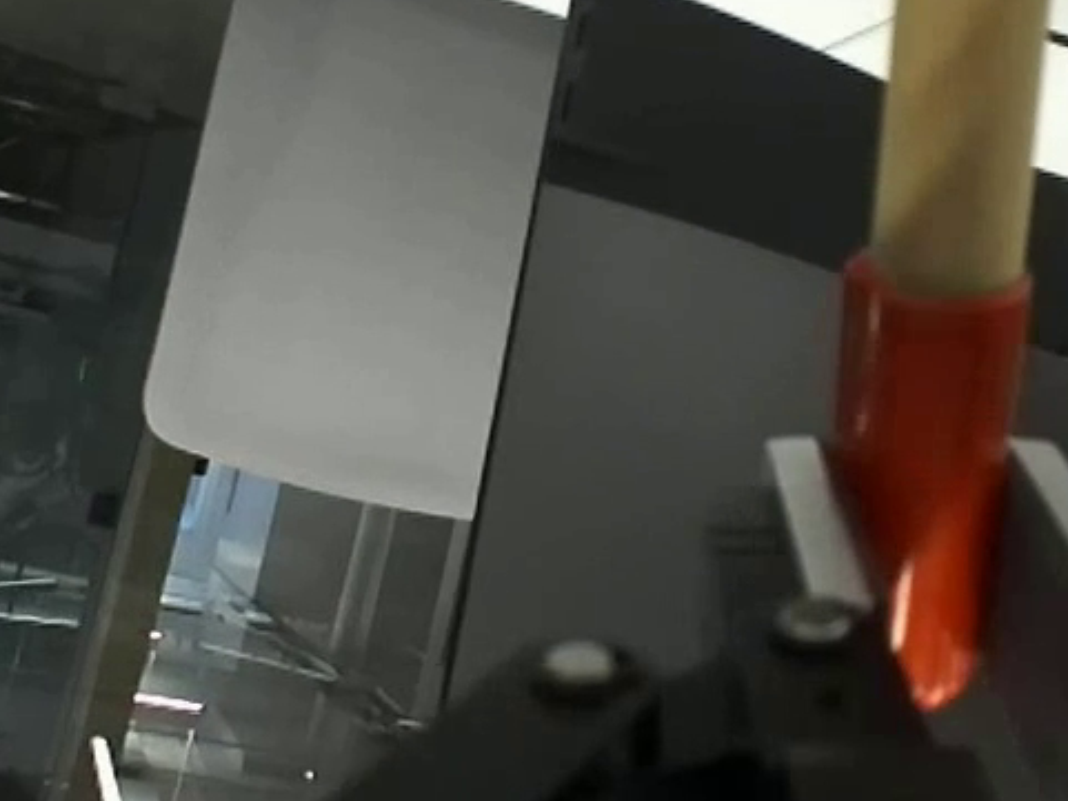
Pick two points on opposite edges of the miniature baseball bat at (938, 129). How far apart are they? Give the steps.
Actual size ≈ 1.5 cm
Opposite edges: (879, 124), (1034, 138)
Size in pixels = √((1034 - 879)² + (138 - 124)²) = 156 px
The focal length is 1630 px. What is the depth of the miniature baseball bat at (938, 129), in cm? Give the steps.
Distance = focal length · actual size / size in pixels = 1630 · 1.5 / 156 = 15.7 cm
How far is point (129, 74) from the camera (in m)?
4.791
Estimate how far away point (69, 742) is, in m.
5.169
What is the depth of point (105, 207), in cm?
492.2
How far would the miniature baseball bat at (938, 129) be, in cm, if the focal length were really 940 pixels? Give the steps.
Distance = focal length · actual size / size in pixels = 940 · 1.5 / 156 = 9.0 cm
